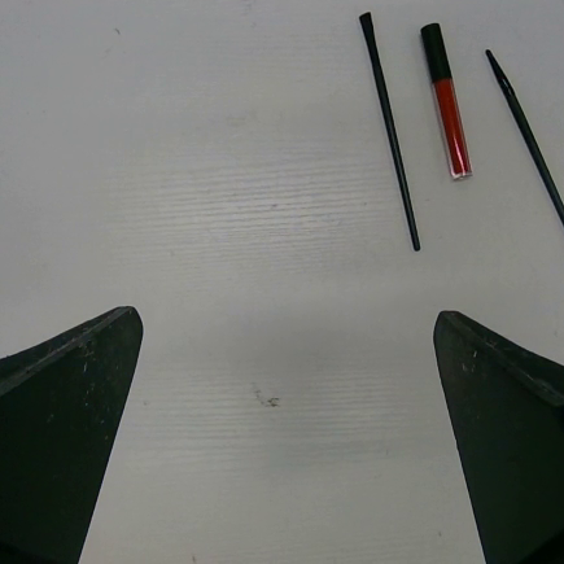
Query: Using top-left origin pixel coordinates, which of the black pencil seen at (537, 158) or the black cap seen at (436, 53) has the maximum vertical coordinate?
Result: The black pencil.
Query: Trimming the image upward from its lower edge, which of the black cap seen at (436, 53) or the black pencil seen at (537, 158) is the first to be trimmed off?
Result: The black pencil.
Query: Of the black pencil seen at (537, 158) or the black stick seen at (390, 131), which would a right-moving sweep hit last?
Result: The black pencil.
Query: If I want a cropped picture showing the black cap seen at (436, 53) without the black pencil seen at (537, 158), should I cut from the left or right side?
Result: Right.
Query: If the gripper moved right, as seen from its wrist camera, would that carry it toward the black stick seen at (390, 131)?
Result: Yes.
